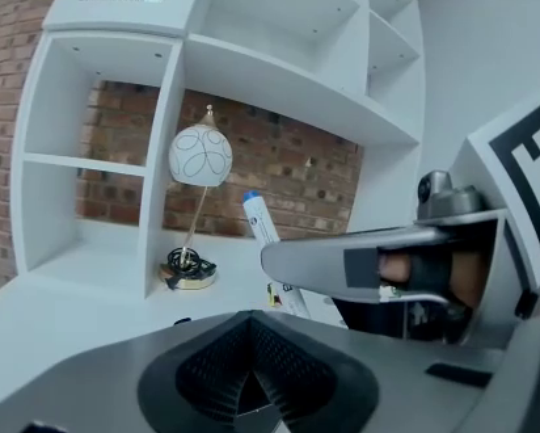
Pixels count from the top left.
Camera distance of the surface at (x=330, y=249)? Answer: The depth is 0.101 m.
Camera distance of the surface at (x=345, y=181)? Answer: 0.828 m.
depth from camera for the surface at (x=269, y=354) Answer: Roughly 0.087 m.
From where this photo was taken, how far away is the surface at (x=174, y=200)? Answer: The depth is 0.593 m.
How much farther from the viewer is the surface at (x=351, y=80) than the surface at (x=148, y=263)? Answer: Just about 0.080 m.
